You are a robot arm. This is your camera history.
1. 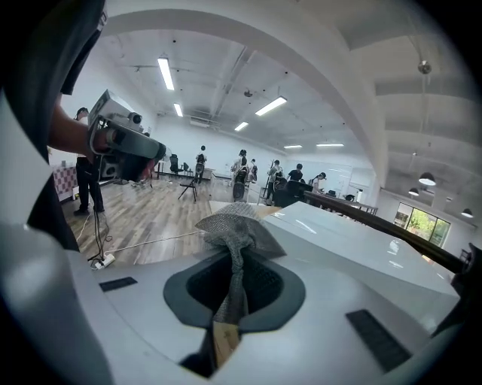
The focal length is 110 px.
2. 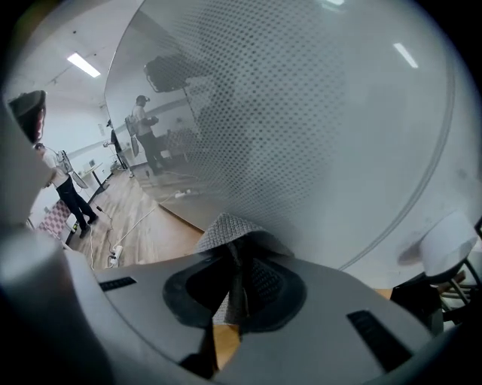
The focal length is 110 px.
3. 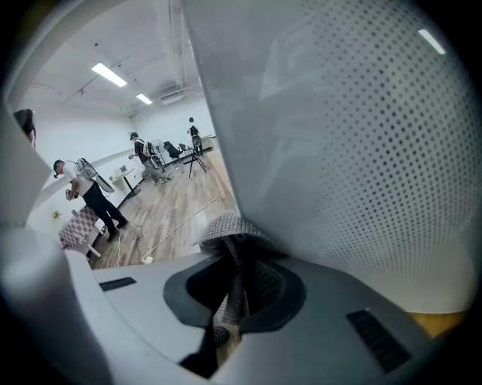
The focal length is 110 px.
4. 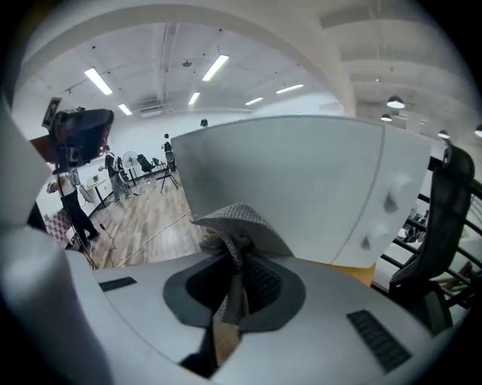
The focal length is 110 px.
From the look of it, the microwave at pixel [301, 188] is 0.5 feet from the camera.
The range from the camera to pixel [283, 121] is 0.4 feet.
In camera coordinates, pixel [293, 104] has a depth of 14.0 feet.
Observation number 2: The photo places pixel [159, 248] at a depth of 3.1 feet.
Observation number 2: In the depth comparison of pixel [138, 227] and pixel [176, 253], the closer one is pixel [176, 253].
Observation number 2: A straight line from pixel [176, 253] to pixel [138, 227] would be 2.6 feet long.
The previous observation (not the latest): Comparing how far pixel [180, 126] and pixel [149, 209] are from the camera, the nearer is pixel [149, 209].
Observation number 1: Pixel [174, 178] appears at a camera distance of 17.0 feet.
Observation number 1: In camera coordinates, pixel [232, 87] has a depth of 9.1 feet.
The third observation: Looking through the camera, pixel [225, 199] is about 5.5 feet away.
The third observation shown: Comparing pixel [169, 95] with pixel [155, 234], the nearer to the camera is pixel [155, 234].
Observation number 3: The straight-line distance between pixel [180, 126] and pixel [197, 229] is 17.5 feet.
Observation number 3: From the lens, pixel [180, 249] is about 3.5 feet away.
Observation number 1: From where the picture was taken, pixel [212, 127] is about 17.1 feet away.
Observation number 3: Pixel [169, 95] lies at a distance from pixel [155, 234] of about 18.5 feet.
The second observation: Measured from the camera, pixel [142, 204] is 5.0 feet away.
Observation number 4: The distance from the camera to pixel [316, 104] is 11.6 feet.
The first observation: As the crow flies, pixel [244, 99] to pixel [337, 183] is 17.0 feet.
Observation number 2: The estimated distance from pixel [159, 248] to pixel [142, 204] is 3.4 feet.
